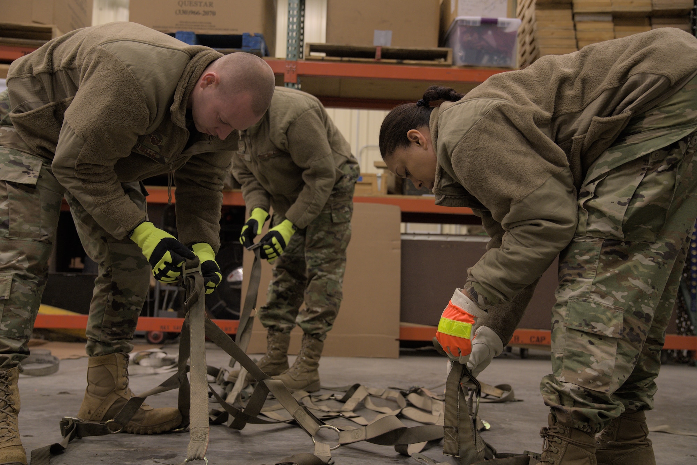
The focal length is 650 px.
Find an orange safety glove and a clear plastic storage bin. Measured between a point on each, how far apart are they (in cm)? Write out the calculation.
Orange safety glove: pixel (458, 327), depth ≈ 163.2 cm
Clear plastic storage bin: pixel (483, 41), depth ≈ 386.1 cm
Offset across the image ≈ 147.0 cm
Depth offset = 386.1 - 163.2 = 222.9 cm
Distance = √(offset across the image² + depth offset²) = √(147.0² + 222.9²) = 267.0 cm
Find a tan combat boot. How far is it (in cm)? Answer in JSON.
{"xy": [117, 396], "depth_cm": 202.8}
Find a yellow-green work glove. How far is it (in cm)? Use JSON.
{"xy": [161, 251], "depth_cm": 178.4}
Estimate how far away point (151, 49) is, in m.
1.76
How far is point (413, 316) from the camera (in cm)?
396.2
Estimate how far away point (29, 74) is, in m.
1.84
